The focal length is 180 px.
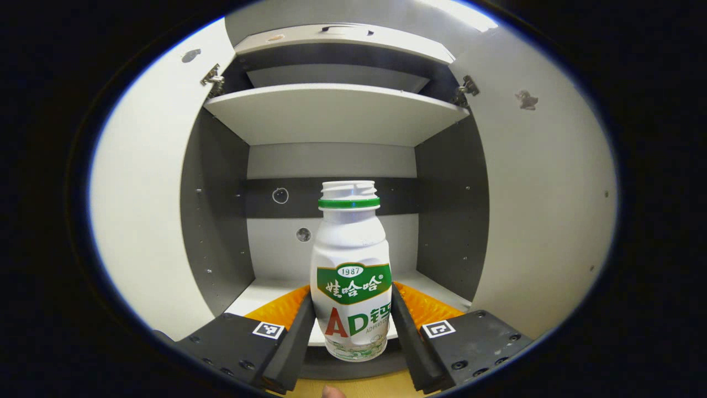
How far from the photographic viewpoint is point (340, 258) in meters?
0.098

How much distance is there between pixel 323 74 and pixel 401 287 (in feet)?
1.142

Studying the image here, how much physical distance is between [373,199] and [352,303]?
0.254ft

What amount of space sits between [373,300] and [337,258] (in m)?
0.042

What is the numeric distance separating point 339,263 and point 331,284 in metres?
0.018

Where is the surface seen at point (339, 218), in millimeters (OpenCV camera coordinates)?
(-8, 12, 106)

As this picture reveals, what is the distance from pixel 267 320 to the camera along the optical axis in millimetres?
79

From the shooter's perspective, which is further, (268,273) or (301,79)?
(268,273)

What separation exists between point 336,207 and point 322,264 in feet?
0.138

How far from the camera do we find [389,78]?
234 millimetres

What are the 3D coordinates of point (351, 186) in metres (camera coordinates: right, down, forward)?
(-0.001, -0.011, 0.105)

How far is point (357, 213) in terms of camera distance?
10.6 centimetres

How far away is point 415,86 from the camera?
0.821 ft

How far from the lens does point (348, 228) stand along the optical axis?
0.341 feet

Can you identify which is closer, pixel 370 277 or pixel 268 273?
pixel 370 277

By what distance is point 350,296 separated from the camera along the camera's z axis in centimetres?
9.5

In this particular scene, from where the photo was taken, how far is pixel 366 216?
0.356 ft

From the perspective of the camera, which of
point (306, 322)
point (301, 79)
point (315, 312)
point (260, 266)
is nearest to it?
point (306, 322)

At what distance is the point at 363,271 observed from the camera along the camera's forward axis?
97 millimetres

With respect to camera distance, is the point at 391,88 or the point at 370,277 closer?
the point at 370,277

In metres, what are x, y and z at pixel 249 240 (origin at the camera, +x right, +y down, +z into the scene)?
(-0.229, 0.099, 0.337)

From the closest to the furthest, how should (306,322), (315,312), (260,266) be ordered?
(306,322) → (315,312) → (260,266)

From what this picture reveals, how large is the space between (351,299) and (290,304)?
0.050 meters
